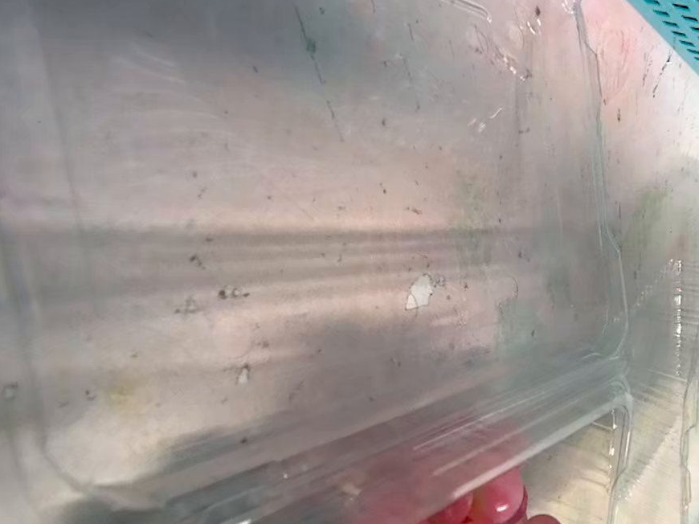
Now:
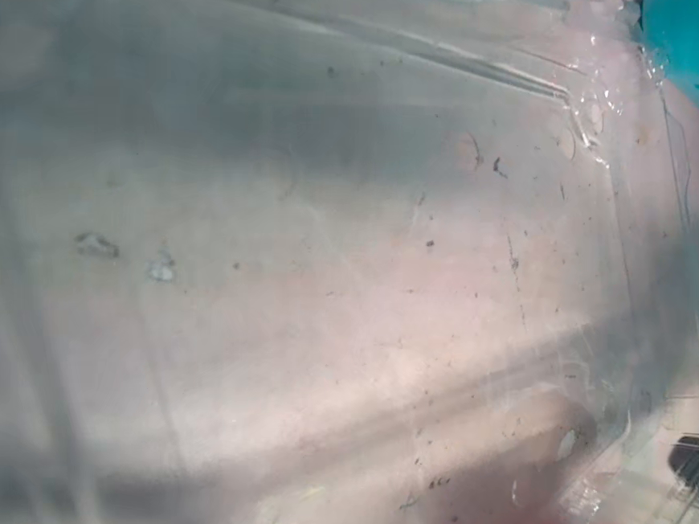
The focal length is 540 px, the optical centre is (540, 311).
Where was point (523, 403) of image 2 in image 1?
[346, 226]
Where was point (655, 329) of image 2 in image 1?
[528, 186]
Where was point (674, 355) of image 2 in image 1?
[558, 223]
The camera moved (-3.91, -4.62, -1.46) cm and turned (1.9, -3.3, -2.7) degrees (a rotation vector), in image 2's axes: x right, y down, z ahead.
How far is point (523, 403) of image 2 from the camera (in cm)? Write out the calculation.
Match in image 1: (346, 226)
Lens distortion: small, but non-square pixels can throw off triangulation
Depth: about 16.9 cm
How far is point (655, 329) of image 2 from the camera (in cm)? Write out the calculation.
Match in image 1: (528, 186)
Lens distortion: small, but non-square pixels can throw off triangulation
Depth: about 22.9 cm
